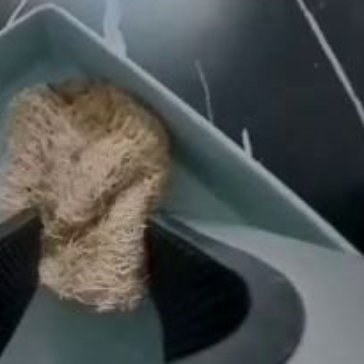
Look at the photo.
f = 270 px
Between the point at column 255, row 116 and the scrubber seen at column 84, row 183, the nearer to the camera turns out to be the scrubber seen at column 84, row 183.
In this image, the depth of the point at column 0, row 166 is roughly 5 in.
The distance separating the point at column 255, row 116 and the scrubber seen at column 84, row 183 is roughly 4 in.
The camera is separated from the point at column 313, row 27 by 7 in.
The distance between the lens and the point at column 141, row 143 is 5 in.
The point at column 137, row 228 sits 5 in from the camera.
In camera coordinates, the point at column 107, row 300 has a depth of 5 in.
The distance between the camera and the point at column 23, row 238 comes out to 4 in.
